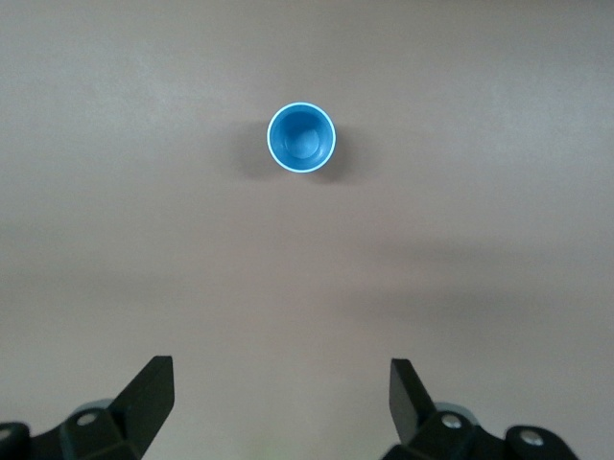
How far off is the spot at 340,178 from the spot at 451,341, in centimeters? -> Roughly 31.1 centimeters
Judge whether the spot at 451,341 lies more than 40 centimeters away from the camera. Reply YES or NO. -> YES
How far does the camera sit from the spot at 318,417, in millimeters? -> Roughly 608 millimeters
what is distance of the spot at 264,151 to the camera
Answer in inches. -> Roughly 20.7 inches
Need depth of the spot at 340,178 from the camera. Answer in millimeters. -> Roughly 534 millimeters
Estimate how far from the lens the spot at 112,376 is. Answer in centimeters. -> Roughly 59.2 centimeters
